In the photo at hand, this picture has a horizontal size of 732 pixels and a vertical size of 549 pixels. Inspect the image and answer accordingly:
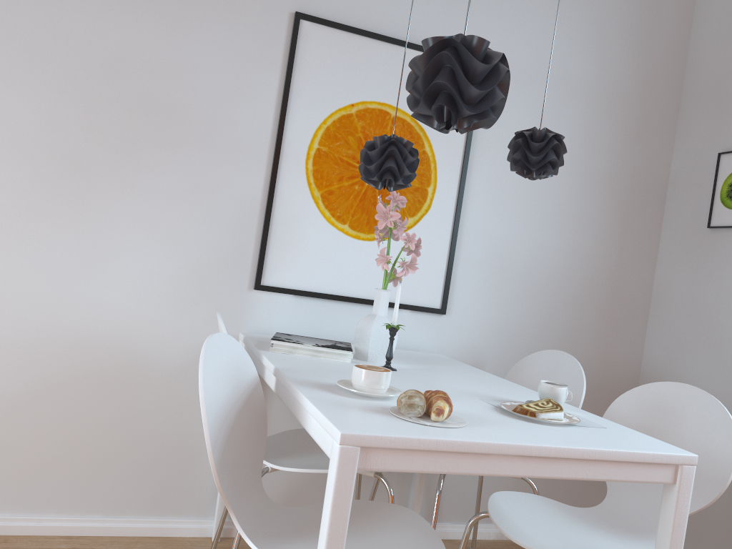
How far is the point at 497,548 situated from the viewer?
8.65 feet

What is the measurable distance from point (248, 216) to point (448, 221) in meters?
0.82

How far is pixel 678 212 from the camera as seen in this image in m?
2.87

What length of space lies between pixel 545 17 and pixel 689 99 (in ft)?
2.63

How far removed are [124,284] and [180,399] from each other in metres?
0.47

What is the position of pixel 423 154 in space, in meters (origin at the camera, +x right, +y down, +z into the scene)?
(0.31, -0.46, 2.56)

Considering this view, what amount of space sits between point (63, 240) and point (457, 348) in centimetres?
157

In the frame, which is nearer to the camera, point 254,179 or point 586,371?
point 254,179

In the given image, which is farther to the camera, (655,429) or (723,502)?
(723,502)

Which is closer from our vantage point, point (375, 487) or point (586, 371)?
point (375, 487)

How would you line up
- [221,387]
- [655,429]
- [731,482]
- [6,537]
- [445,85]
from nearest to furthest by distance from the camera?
[221,387] < [445,85] < [655,429] < [6,537] < [731,482]

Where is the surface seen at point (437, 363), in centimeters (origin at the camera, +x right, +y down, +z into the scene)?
(32, 35, 228)

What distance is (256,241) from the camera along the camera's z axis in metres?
2.38

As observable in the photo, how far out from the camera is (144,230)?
2253 mm

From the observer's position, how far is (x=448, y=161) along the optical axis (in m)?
2.59

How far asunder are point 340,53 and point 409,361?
3.93 feet

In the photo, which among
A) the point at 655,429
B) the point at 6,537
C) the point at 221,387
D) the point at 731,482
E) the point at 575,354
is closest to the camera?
the point at 221,387

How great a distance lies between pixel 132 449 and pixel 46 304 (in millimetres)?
594

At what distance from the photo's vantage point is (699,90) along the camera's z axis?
9.36 feet

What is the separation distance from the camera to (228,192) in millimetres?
2338

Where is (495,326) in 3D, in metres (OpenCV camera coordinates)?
(0.63, 0.25, 2.70)

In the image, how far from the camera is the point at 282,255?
94.5 inches

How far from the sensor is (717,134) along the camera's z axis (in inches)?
107
